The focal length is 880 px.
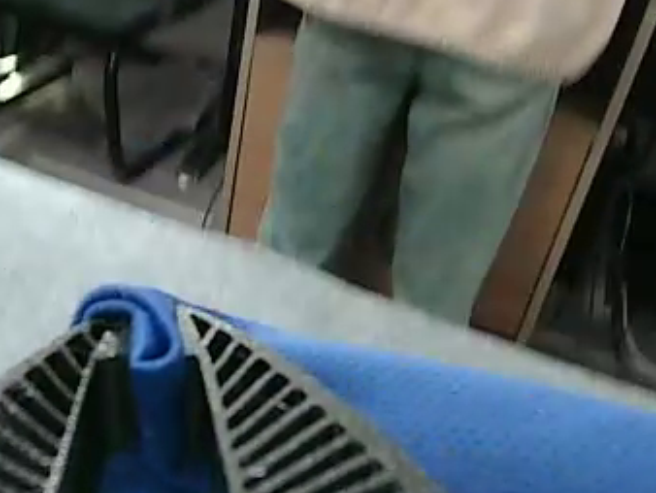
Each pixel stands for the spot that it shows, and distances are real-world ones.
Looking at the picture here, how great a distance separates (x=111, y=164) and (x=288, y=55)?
0.874 metres

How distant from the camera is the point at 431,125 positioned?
1077 mm

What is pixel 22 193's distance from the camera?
26.39 inches

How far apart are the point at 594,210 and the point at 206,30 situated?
1.077 meters

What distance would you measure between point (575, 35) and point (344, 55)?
0.255m

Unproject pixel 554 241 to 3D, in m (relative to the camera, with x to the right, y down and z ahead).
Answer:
(0.319, -0.009, 1.328)

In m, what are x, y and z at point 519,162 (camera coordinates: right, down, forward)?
(0.227, -0.103, 1.101)

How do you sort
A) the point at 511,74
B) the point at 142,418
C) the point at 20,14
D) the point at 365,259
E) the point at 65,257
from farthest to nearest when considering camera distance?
the point at 20,14 > the point at 365,259 > the point at 511,74 > the point at 65,257 > the point at 142,418

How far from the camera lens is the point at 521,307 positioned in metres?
1.404

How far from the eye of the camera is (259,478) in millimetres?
96

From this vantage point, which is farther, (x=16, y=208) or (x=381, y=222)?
(x=381, y=222)

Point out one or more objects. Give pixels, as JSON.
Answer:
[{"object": "blue shirt", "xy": [612, 459]}]

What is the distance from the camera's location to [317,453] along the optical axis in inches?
3.91

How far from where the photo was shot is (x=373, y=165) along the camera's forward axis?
1167mm

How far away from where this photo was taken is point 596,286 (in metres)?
1.917

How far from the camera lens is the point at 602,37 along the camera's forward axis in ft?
3.370

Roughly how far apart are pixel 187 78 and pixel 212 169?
0.499 metres

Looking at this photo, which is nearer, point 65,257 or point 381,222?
point 65,257
